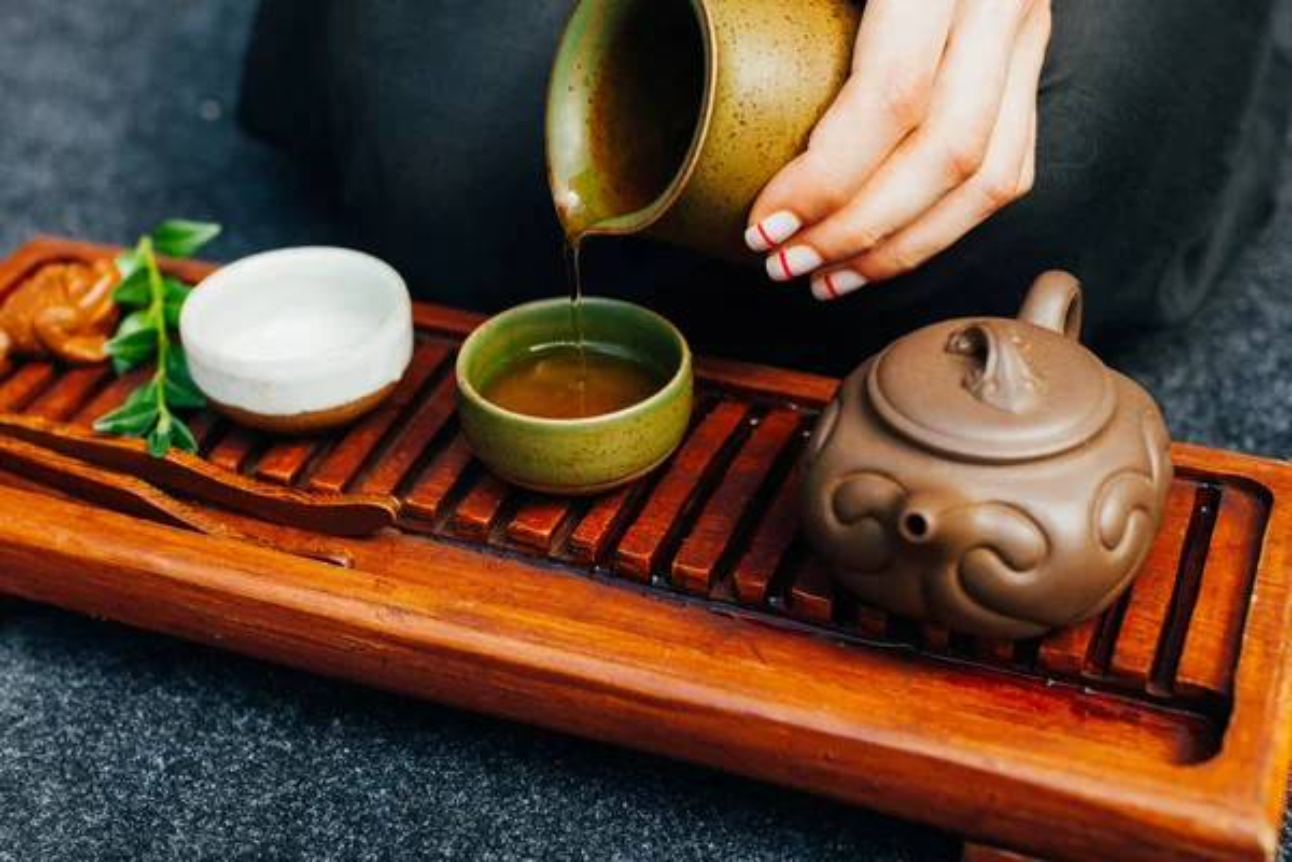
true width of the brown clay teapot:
9 centimeters
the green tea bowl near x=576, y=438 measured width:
7 centimeters
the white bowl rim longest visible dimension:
7 centimeters
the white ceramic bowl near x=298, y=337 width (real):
7 centimeters
